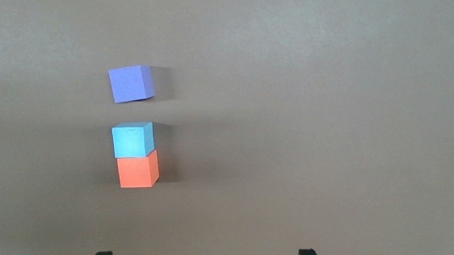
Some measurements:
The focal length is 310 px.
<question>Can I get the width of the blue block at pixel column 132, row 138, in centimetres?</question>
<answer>about 7.5 cm</answer>
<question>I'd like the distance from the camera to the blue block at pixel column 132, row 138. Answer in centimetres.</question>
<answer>about 58.9 cm</answer>
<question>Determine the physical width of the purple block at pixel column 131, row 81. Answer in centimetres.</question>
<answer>about 7.4 cm</answer>
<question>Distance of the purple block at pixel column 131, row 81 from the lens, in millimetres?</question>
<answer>about 563 mm</answer>
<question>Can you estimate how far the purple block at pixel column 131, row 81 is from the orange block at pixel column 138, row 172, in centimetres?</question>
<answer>about 17.2 cm</answer>
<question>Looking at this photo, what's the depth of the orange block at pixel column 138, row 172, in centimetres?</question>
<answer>about 60.3 cm</answer>
